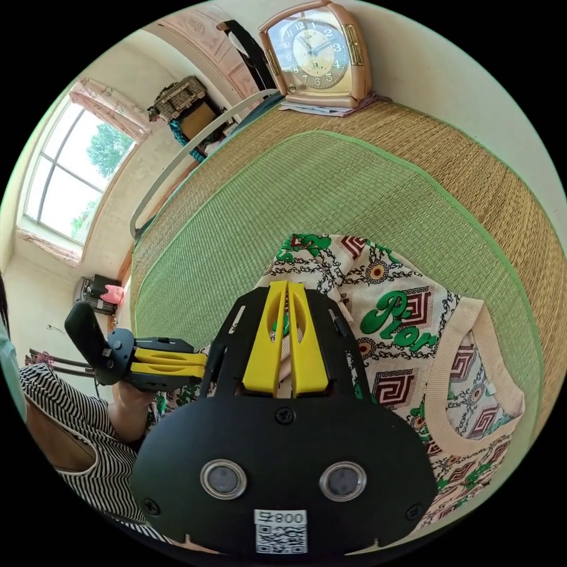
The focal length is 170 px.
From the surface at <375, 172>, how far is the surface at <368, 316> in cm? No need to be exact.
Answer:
22
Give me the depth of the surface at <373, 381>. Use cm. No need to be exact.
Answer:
15
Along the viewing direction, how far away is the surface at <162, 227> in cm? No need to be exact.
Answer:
47
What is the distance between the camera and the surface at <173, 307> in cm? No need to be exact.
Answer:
32
